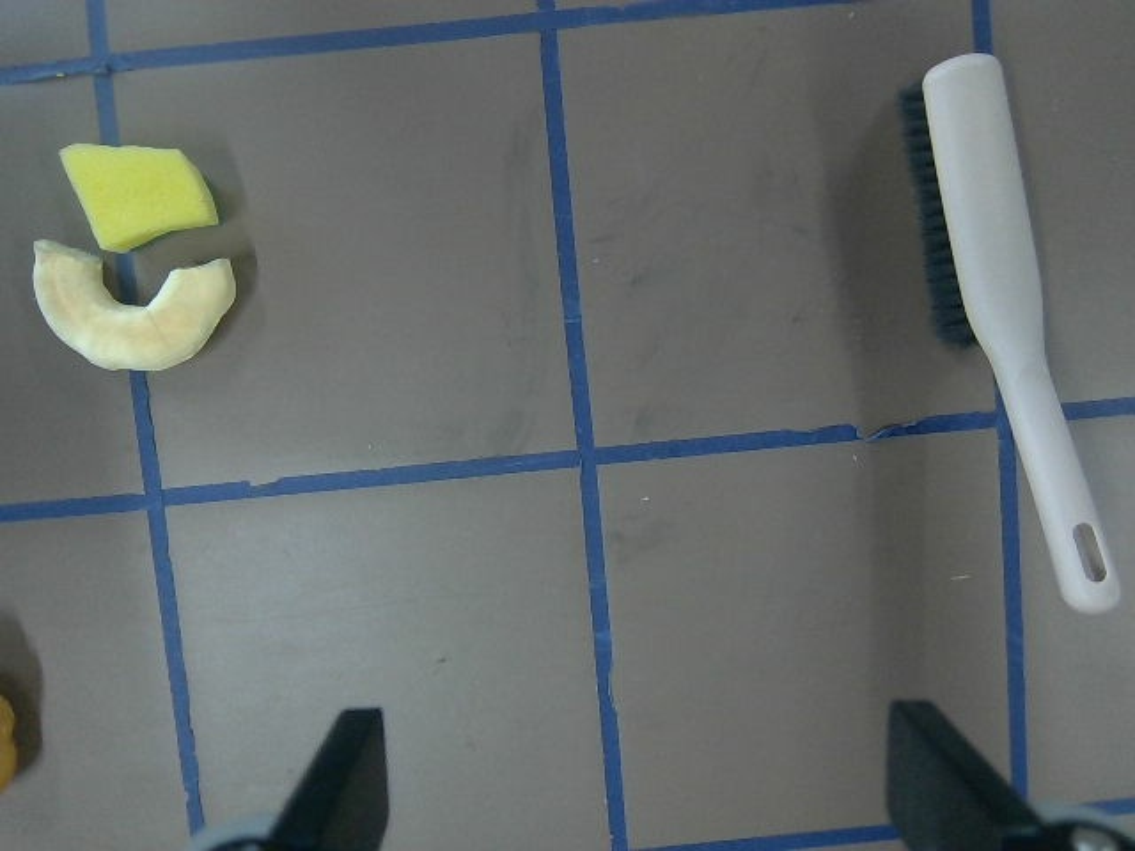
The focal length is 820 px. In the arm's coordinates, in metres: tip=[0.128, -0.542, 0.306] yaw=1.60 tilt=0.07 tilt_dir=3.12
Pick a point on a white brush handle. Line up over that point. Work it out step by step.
White brush handle: at (967, 101)
Going straight down, the gripper lands at: (593, 516)
Gap right in the image ≈ 0.184 m
Gap up in the image ≈ 0.207 m
Image right, in the arm's axes = (cos(yaw), sin(yaw)) = (cos(1.60), sin(1.60)) = (-0.029, 1.000)
Image up, in the arm's axes = (-sin(yaw), cos(yaw)) = (-1.000, -0.029)
Move = gap right × image right + gap up × image up = 0.184 × (-0.029, 1.000) + 0.207 × (-1.000, -0.029) = (-0.212, 0.178) m
Target = tip + move = (0.128, -0.542) + (-0.212, 0.178) = (-0.084, -0.364) m
Distance to move = √((-0.212)² + 0.178²) = 0.277 m
Lined up before the move (within 0.02 m)? 0.277 ≥ 0.02, so no
